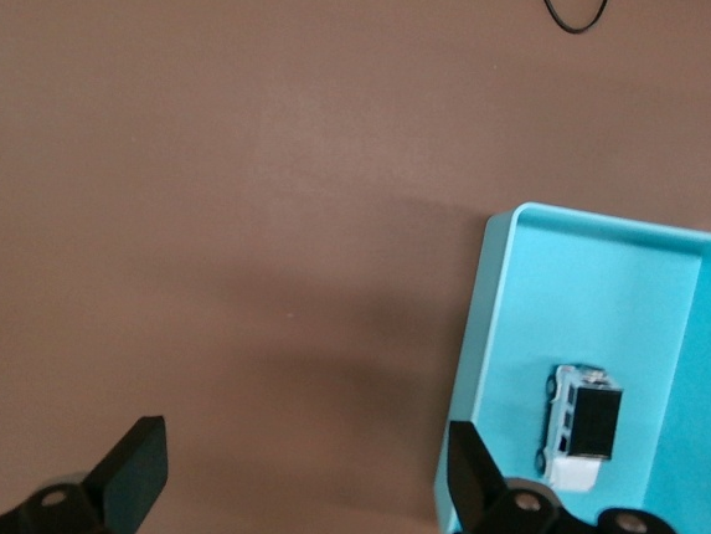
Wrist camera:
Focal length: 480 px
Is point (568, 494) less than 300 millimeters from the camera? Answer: No
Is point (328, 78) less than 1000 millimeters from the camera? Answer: Yes
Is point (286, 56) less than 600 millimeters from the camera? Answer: Yes
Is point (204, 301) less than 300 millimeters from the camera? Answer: No
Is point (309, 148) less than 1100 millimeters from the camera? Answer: Yes
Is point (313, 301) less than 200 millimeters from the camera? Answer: No
